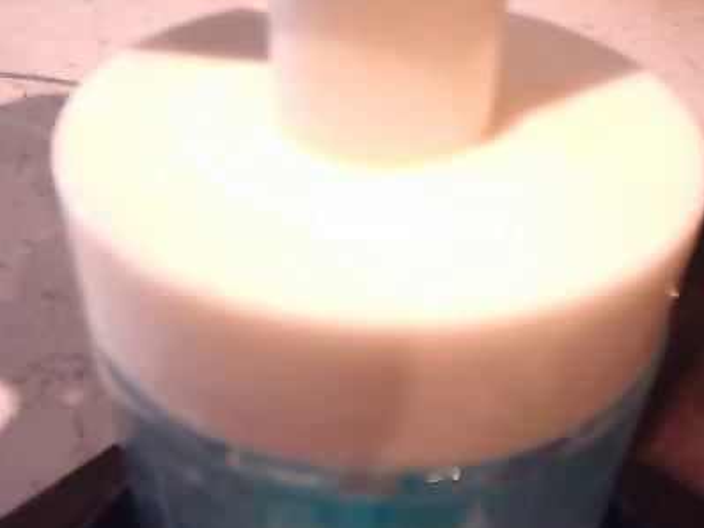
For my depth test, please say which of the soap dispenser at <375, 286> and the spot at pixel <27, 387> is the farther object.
The spot at pixel <27, 387>.

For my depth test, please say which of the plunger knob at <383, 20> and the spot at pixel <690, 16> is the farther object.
The spot at pixel <690, 16>.

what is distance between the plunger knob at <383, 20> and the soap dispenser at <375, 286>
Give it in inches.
0.8 inches.

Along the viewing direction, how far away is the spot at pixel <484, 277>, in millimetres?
61 millimetres.

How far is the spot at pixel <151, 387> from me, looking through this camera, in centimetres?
6.6 centimetres.

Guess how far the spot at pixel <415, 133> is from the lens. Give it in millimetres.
68 millimetres.

